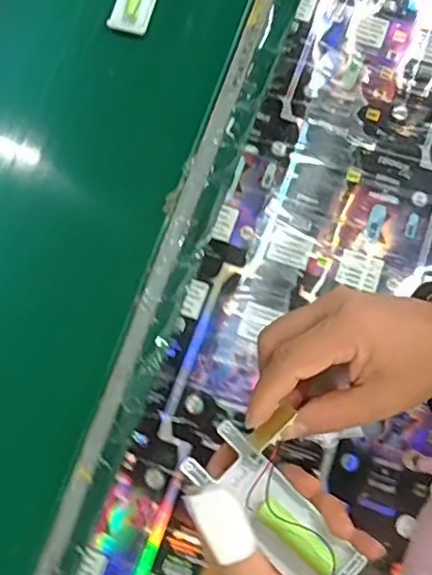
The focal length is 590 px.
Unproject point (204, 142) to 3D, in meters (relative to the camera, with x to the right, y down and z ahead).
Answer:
(-0.012, -0.148, 0.619)

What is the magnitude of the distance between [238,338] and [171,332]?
6.2cm

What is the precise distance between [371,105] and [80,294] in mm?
625

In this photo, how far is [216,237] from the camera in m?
0.571

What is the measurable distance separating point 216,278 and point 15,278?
0.561 meters

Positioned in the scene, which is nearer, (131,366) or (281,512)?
(281,512)

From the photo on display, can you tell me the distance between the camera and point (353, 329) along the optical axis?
30.2 cm

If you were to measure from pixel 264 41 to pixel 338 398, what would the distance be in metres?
0.438

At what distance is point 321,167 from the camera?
0.596 metres

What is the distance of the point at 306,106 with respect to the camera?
612 mm

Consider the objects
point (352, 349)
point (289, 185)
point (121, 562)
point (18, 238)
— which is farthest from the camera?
point (18, 238)

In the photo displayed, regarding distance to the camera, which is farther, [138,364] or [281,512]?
[138,364]

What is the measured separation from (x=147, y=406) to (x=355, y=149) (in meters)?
0.324

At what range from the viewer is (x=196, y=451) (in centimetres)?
51.6

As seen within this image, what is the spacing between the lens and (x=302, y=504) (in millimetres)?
328

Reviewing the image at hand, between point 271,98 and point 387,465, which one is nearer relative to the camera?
point 387,465

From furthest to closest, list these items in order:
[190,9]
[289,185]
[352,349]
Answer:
[190,9], [289,185], [352,349]

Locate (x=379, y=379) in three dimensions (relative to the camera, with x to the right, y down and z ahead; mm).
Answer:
(85, 48, 308)

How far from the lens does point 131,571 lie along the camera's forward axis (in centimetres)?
48.8

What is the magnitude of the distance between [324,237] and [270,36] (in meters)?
0.221

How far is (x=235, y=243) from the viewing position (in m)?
0.570

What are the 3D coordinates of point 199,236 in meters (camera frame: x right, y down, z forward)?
(-0.016, -0.049, 0.572)

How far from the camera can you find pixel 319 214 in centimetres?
58.4
